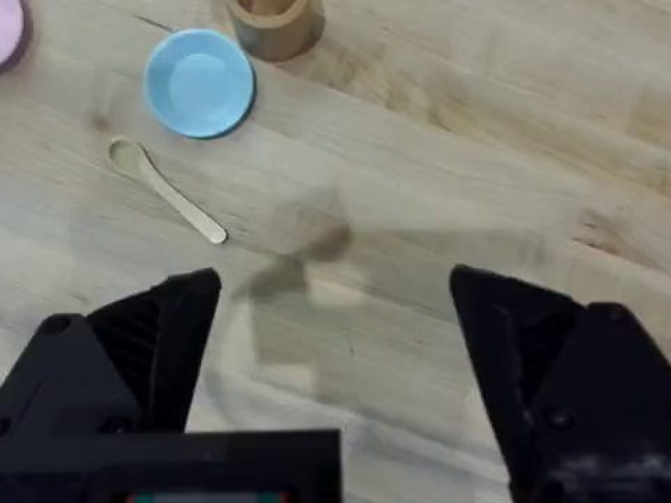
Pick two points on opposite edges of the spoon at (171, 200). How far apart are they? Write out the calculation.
Real span ≈ 11.0 cm
Endpoints: (111, 140), (215, 243)
Span in the image = √((215 - 111)² + (243 - 140)²) = 146 px
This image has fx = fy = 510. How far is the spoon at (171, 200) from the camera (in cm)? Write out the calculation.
Distance = focal length · real span / span in the image = 510 · 11.0 / 146 = 38.4 cm
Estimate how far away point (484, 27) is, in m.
0.393
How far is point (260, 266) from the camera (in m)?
0.385
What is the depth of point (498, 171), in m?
0.392
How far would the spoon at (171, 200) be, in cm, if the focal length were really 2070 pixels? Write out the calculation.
Distance = focal length · real span / span in the image = 2070 · 11.0 / 146 = 156.0 cm
